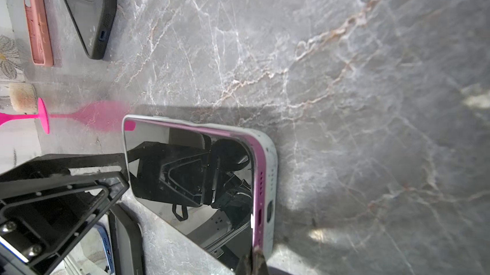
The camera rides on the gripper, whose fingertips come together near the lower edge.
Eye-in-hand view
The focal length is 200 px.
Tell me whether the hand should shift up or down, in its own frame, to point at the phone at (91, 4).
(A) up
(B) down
(A)
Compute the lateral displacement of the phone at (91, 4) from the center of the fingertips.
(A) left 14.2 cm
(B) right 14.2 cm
(A)
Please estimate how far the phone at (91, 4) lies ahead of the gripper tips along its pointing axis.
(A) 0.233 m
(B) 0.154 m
(B)
